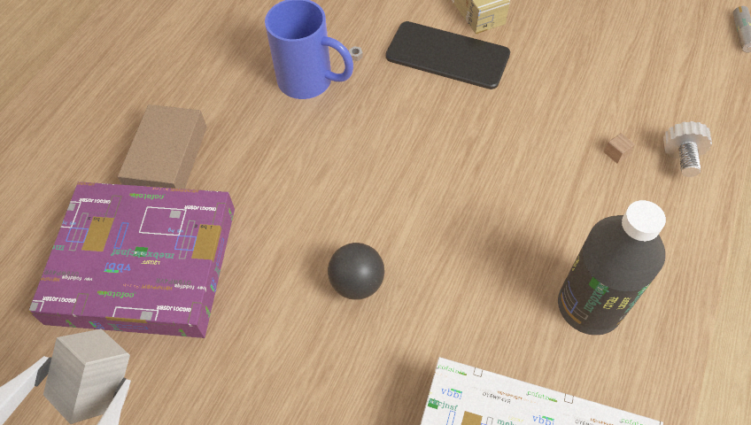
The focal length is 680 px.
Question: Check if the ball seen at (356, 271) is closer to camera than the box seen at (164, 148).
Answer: yes

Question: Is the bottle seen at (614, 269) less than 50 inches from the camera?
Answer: yes

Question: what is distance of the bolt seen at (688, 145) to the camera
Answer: 29.3 inches

